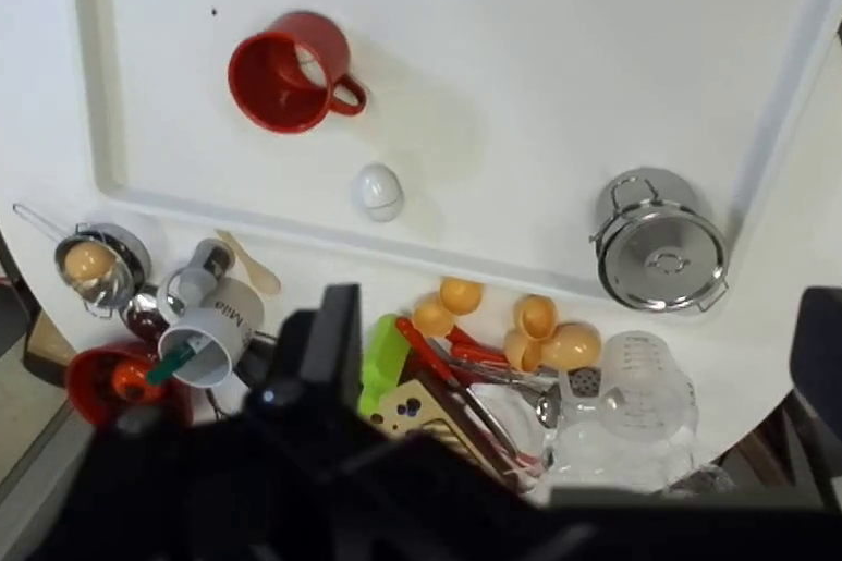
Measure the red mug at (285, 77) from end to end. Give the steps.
Actual size: about 10.4 cm
Opposite edges: (234, 97), (349, 54)
Size in the image = sqrt((349 - 234)^2 + (97 - 54)^2) = 123 px
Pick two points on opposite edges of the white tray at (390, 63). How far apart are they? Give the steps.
Actual size: about 65.3 cm
Opposite edges: (85, 63), (819, 63)
Size in the image = 819 - 85 = 734 px
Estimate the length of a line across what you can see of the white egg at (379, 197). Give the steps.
Actual size: about 5.6 cm
Opposite edges: (364, 166), (391, 219)
Size in the image = sqrt((391 - 364)^2 + (219 - 166)^2) = 59 px
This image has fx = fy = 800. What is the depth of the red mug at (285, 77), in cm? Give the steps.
Depth = focal length * actual size / size in the image = 800 * 10.4 / 123 = 67.6 cm
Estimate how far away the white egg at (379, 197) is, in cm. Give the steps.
Depth = focal length * actual size / size in the image = 800 * 5.6 / 59 = 75.9 cm
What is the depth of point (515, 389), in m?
0.86
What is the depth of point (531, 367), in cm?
82.0
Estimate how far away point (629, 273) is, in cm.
66.8
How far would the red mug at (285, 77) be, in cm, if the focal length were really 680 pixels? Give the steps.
Depth = focal length * actual size / size in the image = 680 * 10.4 / 123 = 57.5 cm
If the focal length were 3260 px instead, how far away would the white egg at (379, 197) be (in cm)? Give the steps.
Depth = focal length * actual size / size in the image = 3260 * 5.6 / 59 = 309.4 cm
